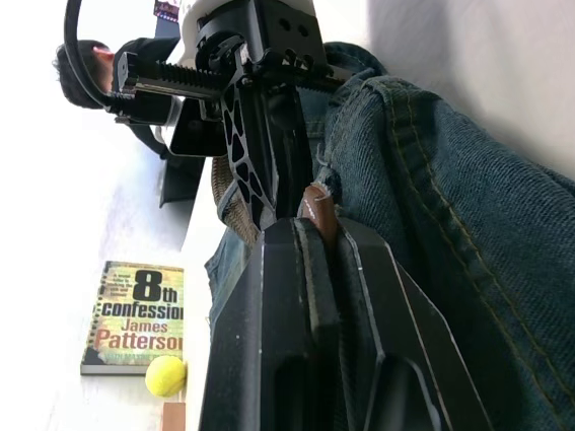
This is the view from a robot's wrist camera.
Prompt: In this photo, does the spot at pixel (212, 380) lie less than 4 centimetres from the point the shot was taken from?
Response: No.

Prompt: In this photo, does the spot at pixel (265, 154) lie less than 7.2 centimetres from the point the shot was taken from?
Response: No.

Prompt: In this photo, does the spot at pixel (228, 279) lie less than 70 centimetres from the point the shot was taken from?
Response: Yes.

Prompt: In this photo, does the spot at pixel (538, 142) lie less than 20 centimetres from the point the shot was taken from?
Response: Yes.

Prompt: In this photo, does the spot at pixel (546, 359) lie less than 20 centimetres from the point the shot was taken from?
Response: Yes.

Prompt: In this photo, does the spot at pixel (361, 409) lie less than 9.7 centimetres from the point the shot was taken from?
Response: Yes.

